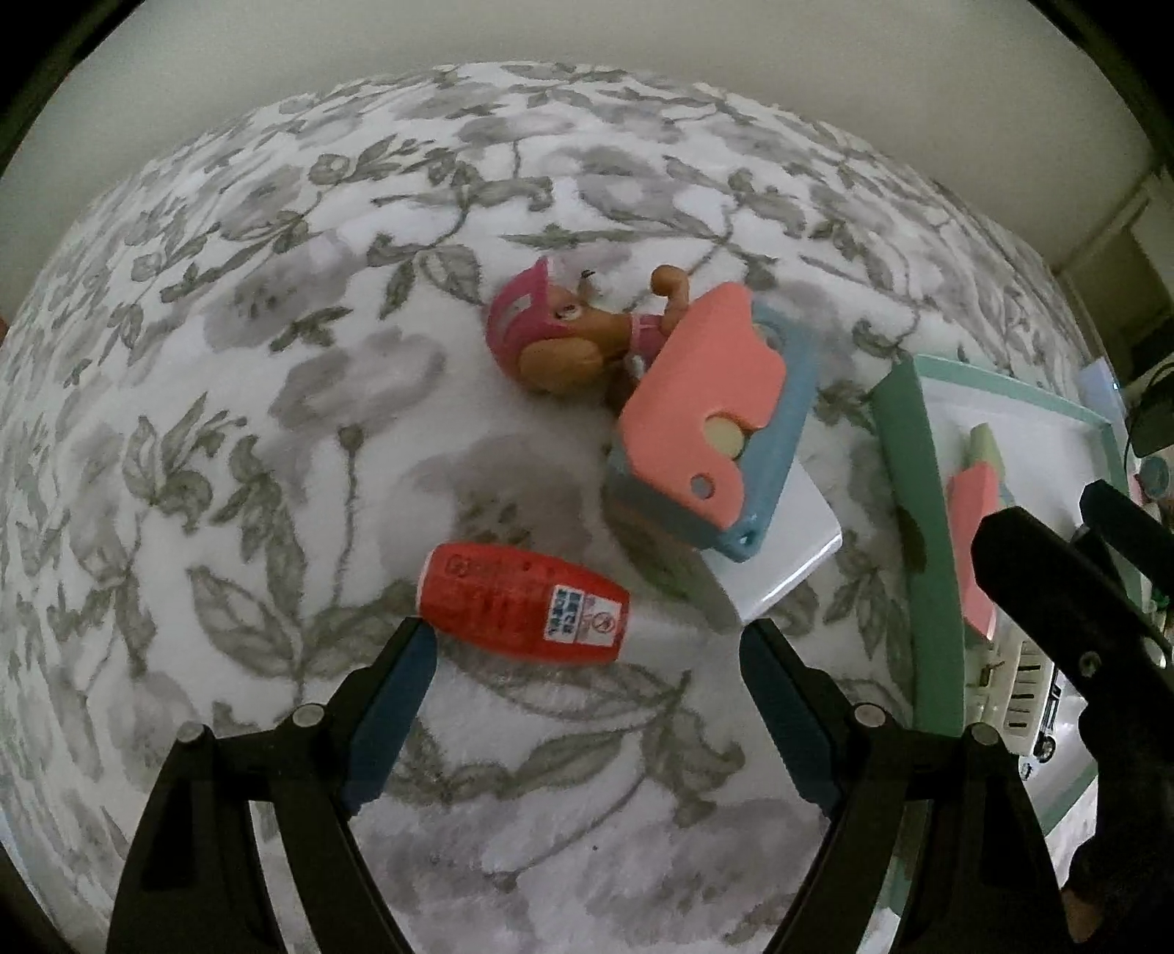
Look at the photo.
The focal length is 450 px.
**From the camera's perspective, is 'to the right of the white card at (786, 547)' a wrong description of where the red tube at (523, 613) is?**
yes

**In a top-bottom mirrored copy of this photo, which side shows the white card at (786, 547), left or right?**
right

